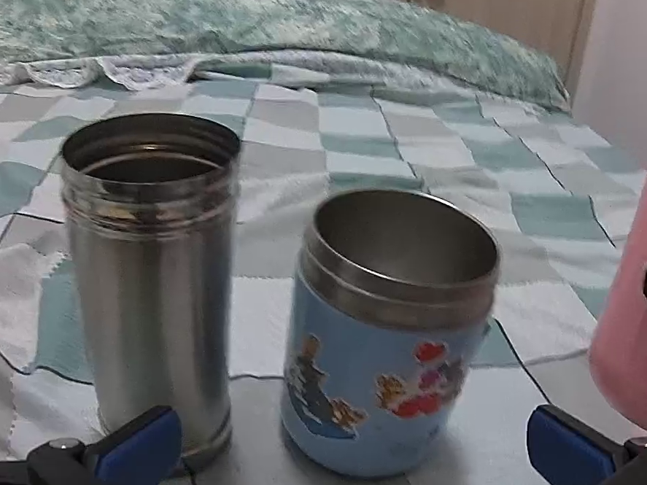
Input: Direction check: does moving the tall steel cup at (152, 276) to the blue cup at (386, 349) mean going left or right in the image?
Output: right
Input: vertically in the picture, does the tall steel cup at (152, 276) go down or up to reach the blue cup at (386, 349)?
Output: down
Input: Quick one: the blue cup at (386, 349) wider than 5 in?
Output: No.
